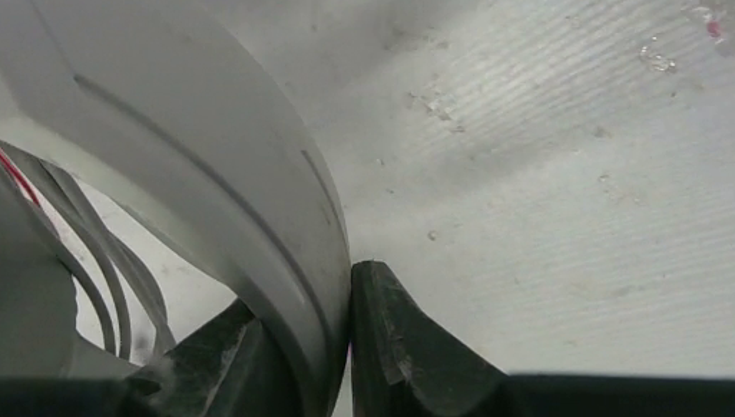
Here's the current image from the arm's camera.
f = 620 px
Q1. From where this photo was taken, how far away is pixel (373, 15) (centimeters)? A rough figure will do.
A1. about 25 centimeters

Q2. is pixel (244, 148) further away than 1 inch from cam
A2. yes

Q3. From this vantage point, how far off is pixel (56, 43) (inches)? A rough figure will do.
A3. about 3 inches

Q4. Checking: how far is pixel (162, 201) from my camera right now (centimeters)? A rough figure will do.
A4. about 8 centimeters

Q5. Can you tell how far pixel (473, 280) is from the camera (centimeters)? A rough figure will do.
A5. about 32 centimeters

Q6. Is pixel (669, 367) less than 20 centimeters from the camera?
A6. no

